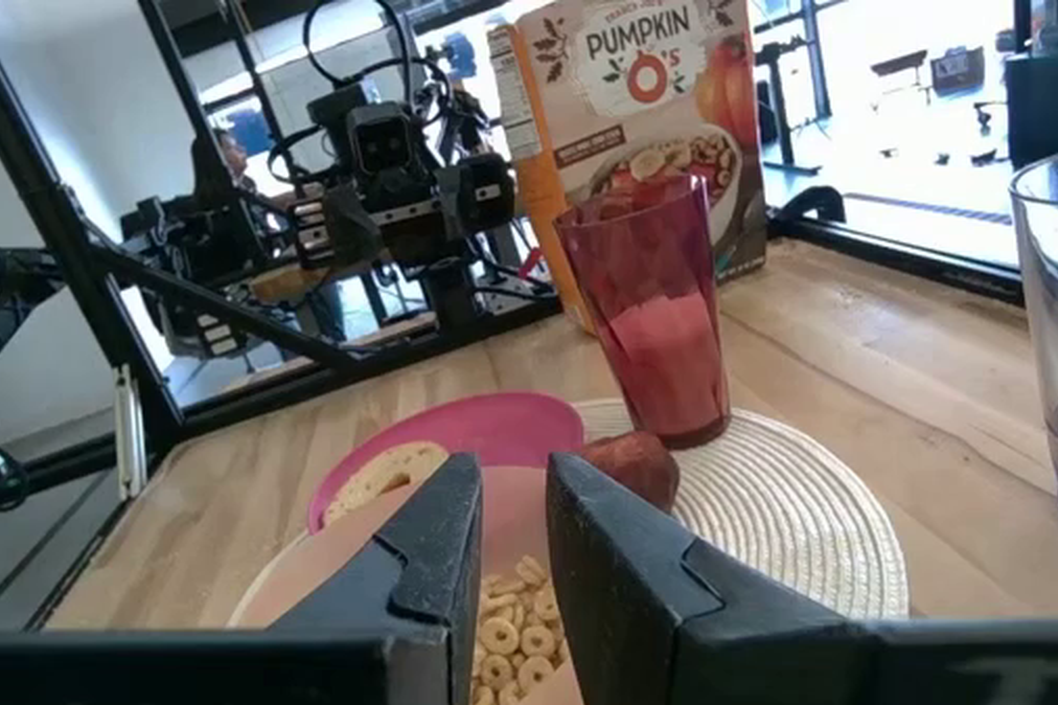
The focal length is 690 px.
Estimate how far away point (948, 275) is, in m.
0.528
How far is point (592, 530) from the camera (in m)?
0.083
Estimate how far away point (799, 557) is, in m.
0.323
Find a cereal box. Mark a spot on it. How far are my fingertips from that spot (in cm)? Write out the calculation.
Where the fingertips would meet: pixel (544, 491), depth: about 10.9 cm
Cereal box: pixel (624, 72), depth: about 59.0 cm
Forward = object depth - fingertip depth = 59.0 - 10.9 = 48.1 cm
Right of the fingertips: about 11.6 cm
Down from the fingertips: about -28.1 cm
Straight-line distance = sqrt(forward^2 + right^2 + down^2) = sqrt(48.1^2 + 11.6^2 + (-28.1)^2) = 56.9 cm
